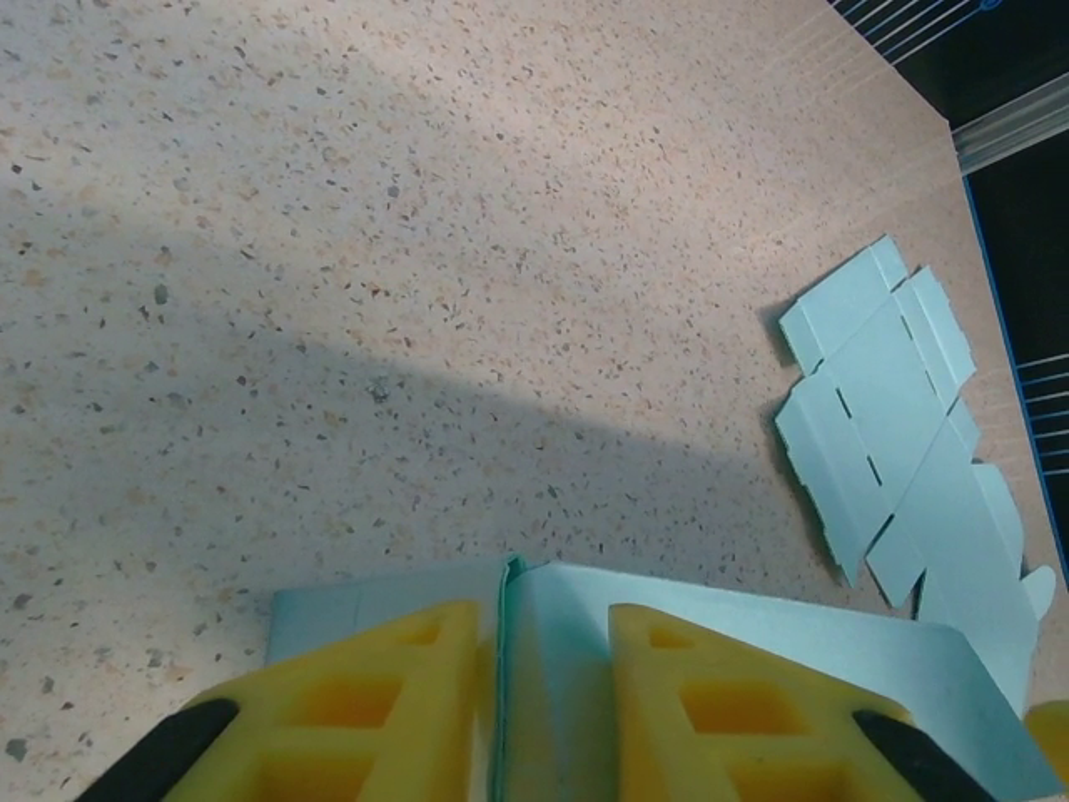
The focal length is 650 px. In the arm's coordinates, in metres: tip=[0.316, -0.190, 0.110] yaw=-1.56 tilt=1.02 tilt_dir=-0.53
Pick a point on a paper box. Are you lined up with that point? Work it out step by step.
Paper box: at (802, 627)
Spot straight below the gripper: (543, 639)
Gap right in the image ~ 0.063 m
Gap up in the image ~ 0.002 m
Image right, in the arm's axes = (cos(yaw), sin(yaw)) = (cos(-1.56), sin(-1.56)) = (0.011, -1.000)
Image up, in the arm's axes = (-sin(yaw), cos(yaw)) = (1.000, 0.011)
Move = gap right * image right + gap up * image up = 0.063 * (0.011, -1.000) + 0.002 * (1.000, 0.011) = (0.003, -0.063) m
New position = tip + move = (0.316, -0.190) + (0.003, -0.063) = (0.319, -0.253) m
Length of the move = sqrt(0.003**2 + (-0.063)**2) = 0.063 m
Lined up (within 0.02 m)? 0.063 >= 0.02, so no
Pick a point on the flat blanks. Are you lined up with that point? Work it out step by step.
Flat blanks: at (894, 418)
Spot straight below the gripper: (543, 639)
Gap right in the image ~ 0.368 m
Gap up in the image ~ 0.135 m
Image right, in the arm's axes = (cos(yaw), sin(yaw)) = (cos(-1.56), sin(-1.56)) = (0.011, -1.000)
Image up, in the arm's axes = (-sin(yaw), cos(yaw)) = (1.000, 0.011)
Move = gap right * image right + gap up * image up = 0.368 * (0.011, -1.000) + 0.135 * (1.000, 0.011) = (0.139, -0.367) m
New position = tip + move = (0.316, -0.190) + (0.139, -0.367) = (0.455, -0.557) m
Length of the move = sqrt(0.139**2 + (-0.367)**2) = 0.392 m
Lined up (within 0.02 m)? 0.392 >= 0.02, so no
